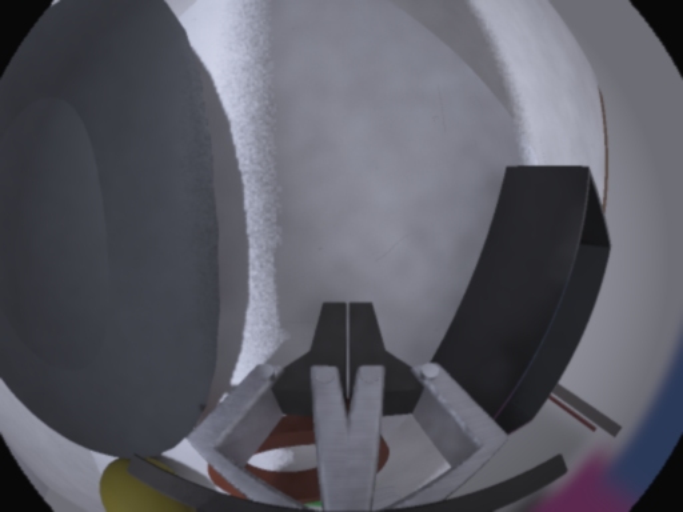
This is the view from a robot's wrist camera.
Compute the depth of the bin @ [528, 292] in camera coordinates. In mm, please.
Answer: 80 mm
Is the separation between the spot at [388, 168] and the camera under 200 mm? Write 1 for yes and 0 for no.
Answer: 1
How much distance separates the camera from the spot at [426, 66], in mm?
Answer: 81 mm
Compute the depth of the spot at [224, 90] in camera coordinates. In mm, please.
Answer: 63 mm
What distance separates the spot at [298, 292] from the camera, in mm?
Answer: 88 mm
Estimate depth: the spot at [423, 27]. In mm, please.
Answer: 75 mm
